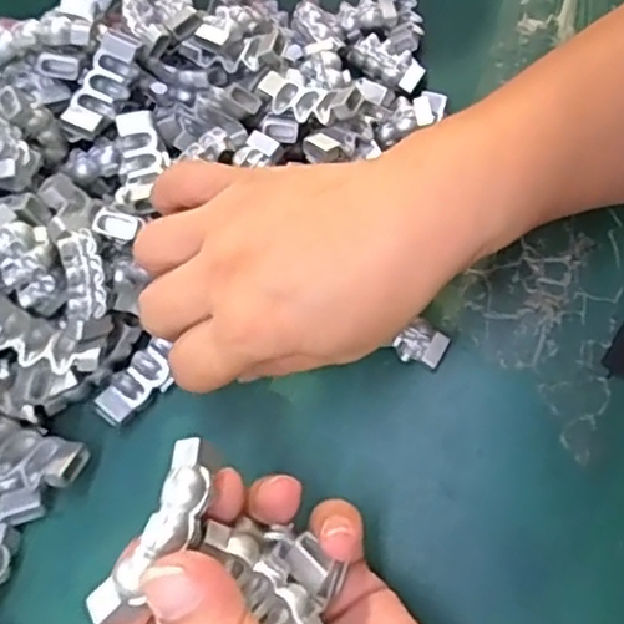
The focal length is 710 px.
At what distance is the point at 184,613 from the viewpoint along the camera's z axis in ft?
0.710

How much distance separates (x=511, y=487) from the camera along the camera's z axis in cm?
29.9

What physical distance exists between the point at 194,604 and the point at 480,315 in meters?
0.161

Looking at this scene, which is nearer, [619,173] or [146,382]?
[619,173]

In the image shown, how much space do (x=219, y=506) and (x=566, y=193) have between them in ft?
0.544

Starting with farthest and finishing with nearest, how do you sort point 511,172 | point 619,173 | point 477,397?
1. point 477,397
2. point 619,173
3. point 511,172

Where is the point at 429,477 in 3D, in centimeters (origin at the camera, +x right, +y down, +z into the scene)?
(5.0, 6.5, 30.8)

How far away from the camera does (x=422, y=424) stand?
31.2 centimetres

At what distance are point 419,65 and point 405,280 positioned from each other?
143 millimetres

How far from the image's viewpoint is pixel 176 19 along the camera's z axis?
32.6cm

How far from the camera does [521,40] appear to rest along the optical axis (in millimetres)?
350

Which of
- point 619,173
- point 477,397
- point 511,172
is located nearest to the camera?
point 511,172

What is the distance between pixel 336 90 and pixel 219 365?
0.445 feet

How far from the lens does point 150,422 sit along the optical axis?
0.335 meters

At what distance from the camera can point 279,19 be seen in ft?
1.196

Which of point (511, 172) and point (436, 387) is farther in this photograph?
point (436, 387)

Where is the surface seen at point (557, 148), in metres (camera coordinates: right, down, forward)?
(0.094, -0.062, 0.258)

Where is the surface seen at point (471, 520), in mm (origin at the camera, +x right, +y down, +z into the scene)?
(66, 80, 300)

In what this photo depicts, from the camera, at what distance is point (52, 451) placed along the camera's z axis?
1.066 feet

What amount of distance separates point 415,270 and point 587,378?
106 mm

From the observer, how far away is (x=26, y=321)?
1.031 ft
